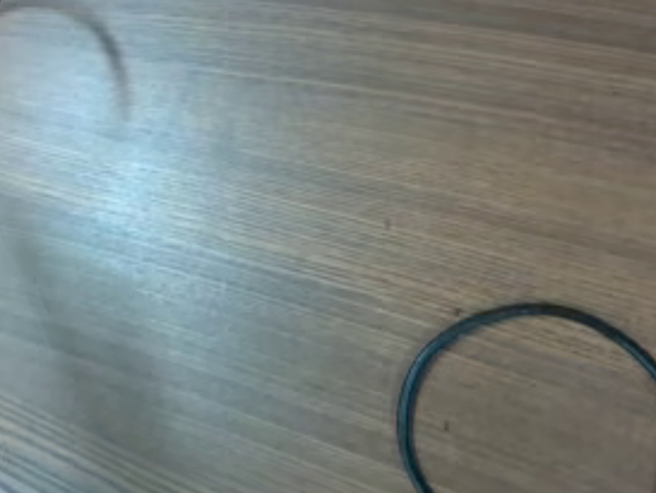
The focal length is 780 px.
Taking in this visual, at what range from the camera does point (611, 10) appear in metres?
0.417

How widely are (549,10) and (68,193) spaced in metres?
0.288

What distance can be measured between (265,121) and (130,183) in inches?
3.49

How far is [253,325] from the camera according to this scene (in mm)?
426

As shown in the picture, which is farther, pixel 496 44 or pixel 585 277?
pixel 496 44

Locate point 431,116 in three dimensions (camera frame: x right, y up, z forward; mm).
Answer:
(53, 68, 427)

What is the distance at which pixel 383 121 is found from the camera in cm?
43.2

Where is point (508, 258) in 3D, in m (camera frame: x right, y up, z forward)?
(0.088, -0.006, 0.405)

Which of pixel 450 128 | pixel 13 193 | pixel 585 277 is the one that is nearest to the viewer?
pixel 585 277

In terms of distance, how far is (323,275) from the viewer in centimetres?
42.3

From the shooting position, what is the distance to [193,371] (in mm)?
428

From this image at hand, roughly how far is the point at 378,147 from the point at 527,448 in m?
0.171

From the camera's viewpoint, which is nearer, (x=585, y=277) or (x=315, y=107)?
(x=585, y=277)

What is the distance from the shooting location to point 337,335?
0.415 metres

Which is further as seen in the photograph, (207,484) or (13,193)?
(13,193)

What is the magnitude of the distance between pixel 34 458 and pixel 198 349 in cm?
12.2

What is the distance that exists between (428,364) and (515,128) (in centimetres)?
12.8

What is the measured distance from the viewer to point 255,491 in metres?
0.409

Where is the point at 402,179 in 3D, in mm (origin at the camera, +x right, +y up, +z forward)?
(38, 35, 423)

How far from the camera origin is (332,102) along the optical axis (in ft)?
1.444

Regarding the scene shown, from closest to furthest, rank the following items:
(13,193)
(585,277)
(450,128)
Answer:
(585,277), (450,128), (13,193)

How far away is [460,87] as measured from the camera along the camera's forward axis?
0.426 metres

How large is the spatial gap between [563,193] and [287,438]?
0.187m
